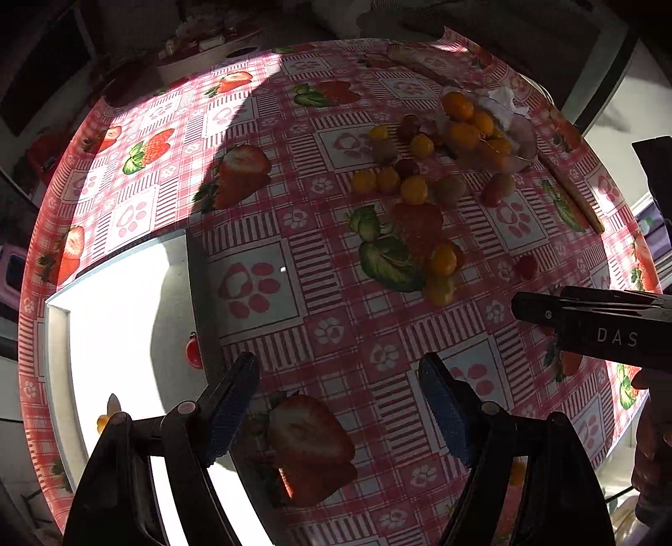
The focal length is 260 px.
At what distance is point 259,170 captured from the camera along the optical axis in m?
0.220

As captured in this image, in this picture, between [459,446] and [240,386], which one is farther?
[240,386]

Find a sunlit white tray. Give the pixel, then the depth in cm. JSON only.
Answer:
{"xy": [122, 328], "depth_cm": 16.3}

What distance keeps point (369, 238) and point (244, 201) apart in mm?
112

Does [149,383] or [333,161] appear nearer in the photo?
[149,383]

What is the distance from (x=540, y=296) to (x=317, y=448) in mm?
169

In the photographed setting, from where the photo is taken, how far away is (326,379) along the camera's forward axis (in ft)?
0.530

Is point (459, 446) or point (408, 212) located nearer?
point (459, 446)

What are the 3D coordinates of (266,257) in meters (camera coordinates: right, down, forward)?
(-0.055, -0.022, 0.190)

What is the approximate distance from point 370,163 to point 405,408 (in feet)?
0.687

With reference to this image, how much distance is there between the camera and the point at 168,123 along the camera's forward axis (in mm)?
262

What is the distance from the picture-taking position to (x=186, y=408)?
0.067 meters

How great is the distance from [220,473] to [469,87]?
1.935 feet

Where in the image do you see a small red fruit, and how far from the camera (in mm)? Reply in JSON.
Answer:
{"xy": [193, 350], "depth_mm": 149}

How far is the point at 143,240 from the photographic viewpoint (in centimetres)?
19.5

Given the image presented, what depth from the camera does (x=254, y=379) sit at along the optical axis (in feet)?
0.330

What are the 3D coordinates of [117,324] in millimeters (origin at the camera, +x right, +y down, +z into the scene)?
(-194, 33, 164)

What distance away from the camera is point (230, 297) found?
17.8 cm

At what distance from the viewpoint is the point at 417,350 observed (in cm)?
16.8
